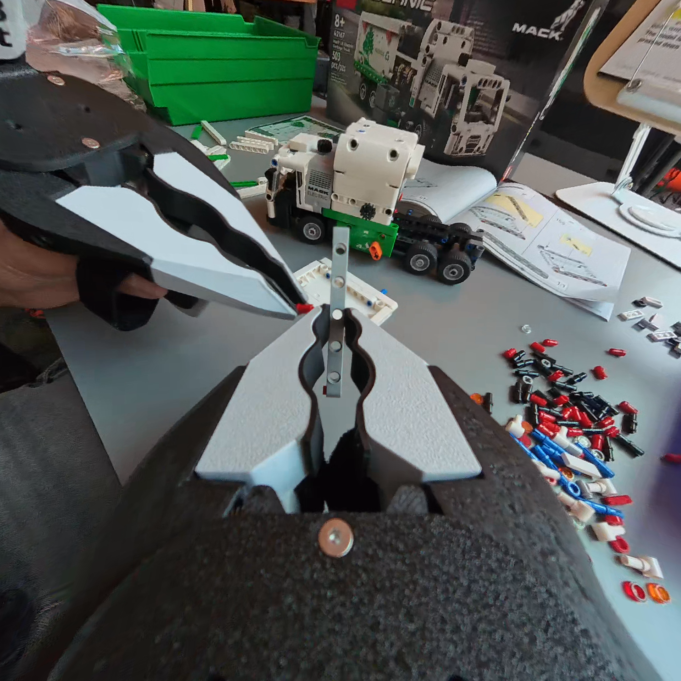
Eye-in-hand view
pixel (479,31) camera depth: 35.2 cm.
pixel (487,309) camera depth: 26.3 cm.
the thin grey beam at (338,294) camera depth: 14.3 cm.
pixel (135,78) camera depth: 41.0 cm.
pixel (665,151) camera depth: 100.7 cm.
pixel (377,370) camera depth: 9.4 cm.
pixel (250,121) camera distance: 49.6 cm.
